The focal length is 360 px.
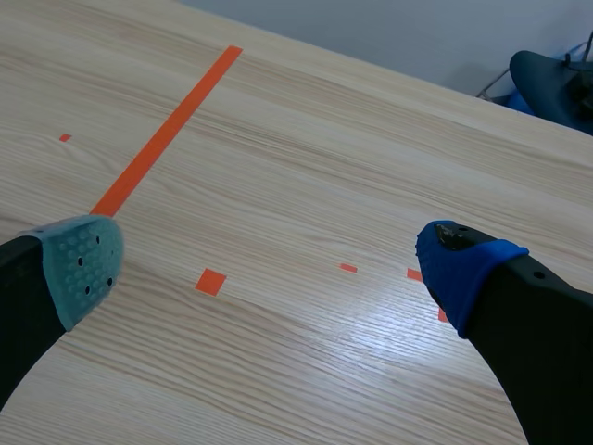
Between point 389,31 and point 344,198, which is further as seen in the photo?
point 389,31

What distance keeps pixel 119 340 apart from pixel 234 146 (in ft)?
0.70

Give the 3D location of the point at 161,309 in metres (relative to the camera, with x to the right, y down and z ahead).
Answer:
(-0.109, 0.069, 0.279)

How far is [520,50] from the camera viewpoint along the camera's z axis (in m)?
1.34

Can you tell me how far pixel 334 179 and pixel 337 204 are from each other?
32 millimetres

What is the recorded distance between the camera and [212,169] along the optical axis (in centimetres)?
36.2

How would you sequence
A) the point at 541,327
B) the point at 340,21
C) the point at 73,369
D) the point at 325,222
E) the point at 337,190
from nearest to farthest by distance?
the point at 541,327, the point at 73,369, the point at 325,222, the point at 337,190, the point at 340,21

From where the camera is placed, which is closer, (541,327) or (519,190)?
(541,327)

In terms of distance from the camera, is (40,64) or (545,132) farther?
(545,132)

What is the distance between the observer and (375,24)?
3.862 ft

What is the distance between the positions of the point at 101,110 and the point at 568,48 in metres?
1.64

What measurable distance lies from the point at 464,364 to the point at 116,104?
425 mm

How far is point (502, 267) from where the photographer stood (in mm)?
85

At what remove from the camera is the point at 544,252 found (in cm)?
37.4

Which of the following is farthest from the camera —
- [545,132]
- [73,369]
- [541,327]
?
[545,132]

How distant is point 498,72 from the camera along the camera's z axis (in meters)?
1.42

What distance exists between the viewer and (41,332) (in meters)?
0.08

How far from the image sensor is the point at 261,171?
1.217 ft

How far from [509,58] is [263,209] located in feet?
4.76

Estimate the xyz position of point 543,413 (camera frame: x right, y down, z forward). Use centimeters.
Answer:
(4.9, 3.9, 7.3)

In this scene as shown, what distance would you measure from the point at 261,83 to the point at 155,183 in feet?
0.63

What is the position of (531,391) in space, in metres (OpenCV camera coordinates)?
(0.049, 0.036, 0.076)

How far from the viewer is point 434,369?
0.946 feet
